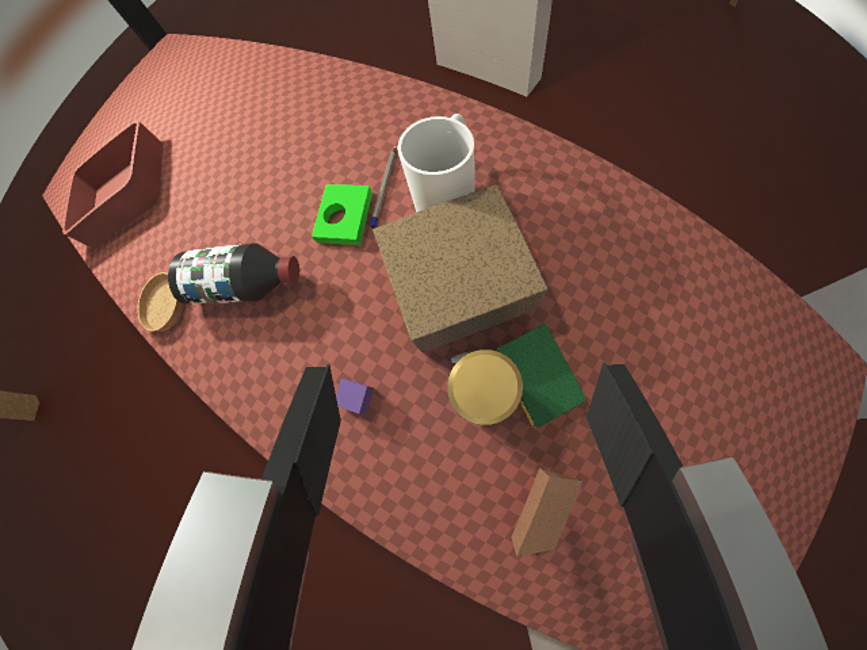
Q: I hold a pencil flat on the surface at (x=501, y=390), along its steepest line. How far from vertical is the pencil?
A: roughly 90°
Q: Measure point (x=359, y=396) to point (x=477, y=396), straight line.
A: roughly 0.156m
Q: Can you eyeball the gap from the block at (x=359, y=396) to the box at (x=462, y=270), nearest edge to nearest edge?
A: roughly 0.063m
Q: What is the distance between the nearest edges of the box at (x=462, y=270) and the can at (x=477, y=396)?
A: roughly 0.035m
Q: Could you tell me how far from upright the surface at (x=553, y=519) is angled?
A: roughly 42°
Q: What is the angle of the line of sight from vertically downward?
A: roughly 13°
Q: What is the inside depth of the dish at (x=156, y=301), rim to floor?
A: roughly 0.014m
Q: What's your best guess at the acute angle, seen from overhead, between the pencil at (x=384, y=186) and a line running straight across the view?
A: roughly 79°
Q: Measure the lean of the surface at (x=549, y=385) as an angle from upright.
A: roughly 90°
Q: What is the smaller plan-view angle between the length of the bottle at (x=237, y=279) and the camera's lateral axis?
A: roughly 1°
